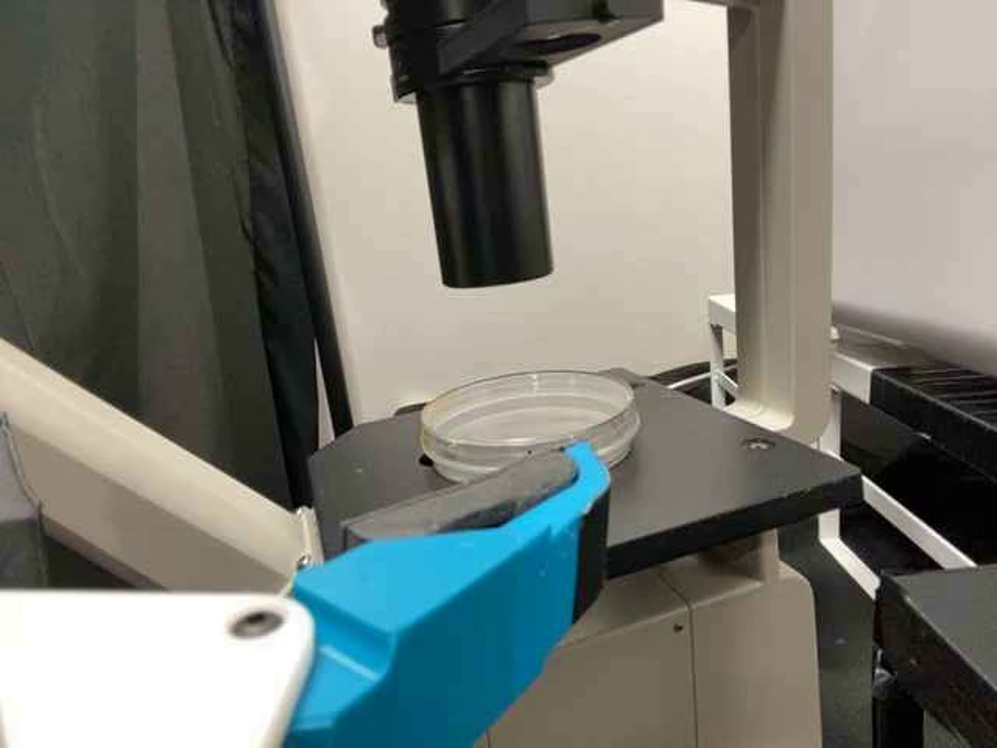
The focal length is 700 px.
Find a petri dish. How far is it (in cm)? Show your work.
Location: (496, 421)
Opposite edges: (421, 435), (637, 412)
Span in the image = √((637 − 421)² + (435 − 412)²) = 217 px
True span ≈ 9.0 cm
Depth = focal length × true span / span in the image = 700 × 9.0 / 217 = 29.0 cm
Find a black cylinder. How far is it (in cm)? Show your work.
Location: (479, 125)
Opposite edges: (474, 81), (497, 284)
Span in the image = √((497 − 474)² + (284 − 81)²) = 204 px
True span ≈ 6.9 cm
Depth = focal length × true span / span in the image = 700 × 6.9 / 204 = 23.7 cm
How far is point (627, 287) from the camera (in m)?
1.060
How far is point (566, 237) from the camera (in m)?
1.033
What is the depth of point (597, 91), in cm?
98.6
